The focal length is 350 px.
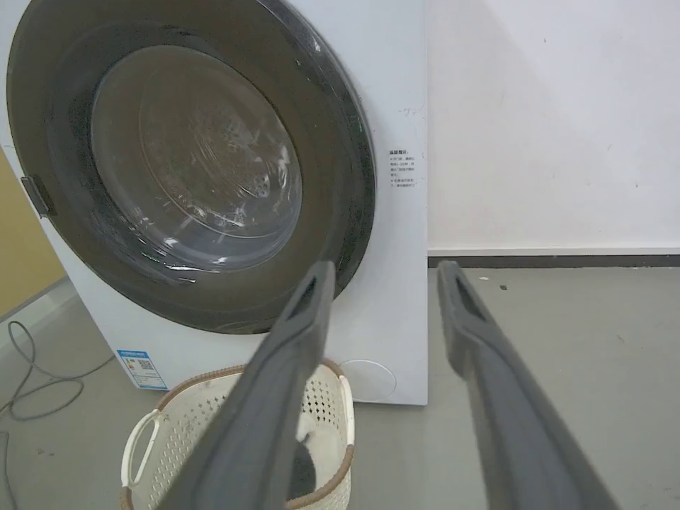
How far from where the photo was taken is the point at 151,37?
394 mm

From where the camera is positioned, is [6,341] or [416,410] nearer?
[416,410]

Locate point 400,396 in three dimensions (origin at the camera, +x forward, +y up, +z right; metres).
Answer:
(0.617, -0.254, 0.109)

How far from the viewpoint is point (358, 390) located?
62.8 cm

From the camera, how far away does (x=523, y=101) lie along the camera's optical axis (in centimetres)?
76.9

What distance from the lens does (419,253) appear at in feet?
1.516

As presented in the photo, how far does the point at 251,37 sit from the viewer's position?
351 millimetres

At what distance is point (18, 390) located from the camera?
860mm

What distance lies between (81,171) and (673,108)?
1.171 meters

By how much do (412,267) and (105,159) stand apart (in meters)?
0.457

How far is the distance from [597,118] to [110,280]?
41.00 inches

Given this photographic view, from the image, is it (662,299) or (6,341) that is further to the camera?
(6,341)

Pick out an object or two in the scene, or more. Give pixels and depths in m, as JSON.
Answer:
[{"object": "door", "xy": [196, 156], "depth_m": 0.522}]

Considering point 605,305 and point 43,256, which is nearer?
point 605,305

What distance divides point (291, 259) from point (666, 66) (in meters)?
0.920

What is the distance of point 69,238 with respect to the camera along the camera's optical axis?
535 millimetres

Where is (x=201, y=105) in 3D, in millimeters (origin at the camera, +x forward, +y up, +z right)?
(468, 195, -179)

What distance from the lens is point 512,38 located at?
2.351 ft
